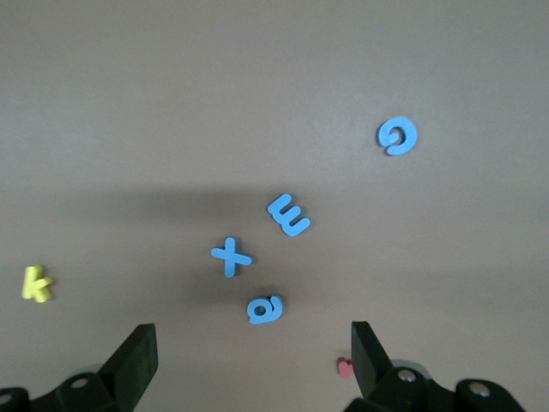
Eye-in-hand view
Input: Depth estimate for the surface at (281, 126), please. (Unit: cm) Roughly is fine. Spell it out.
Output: twenty-nine centimetres
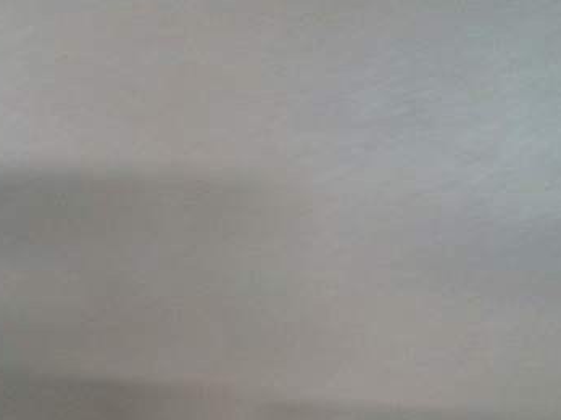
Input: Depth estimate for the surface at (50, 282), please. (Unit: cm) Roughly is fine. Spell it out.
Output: twenty-two centimetres
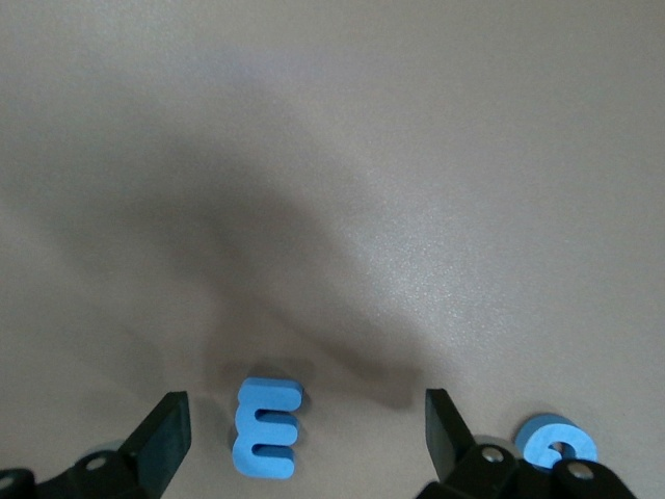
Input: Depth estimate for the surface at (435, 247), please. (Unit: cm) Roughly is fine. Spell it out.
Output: sixteen centimetres
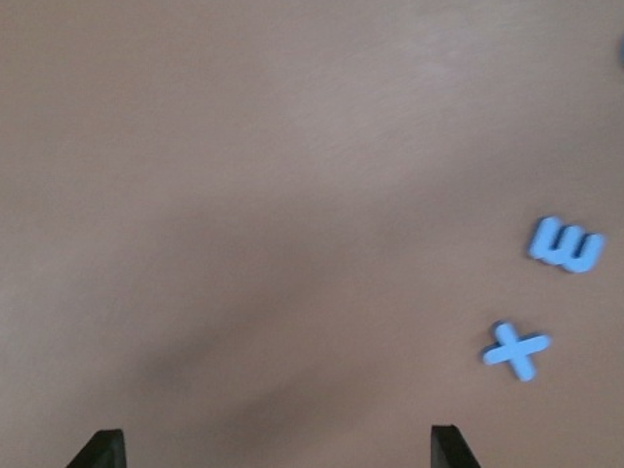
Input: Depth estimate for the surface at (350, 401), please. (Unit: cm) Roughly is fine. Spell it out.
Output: thirty-one centimetres
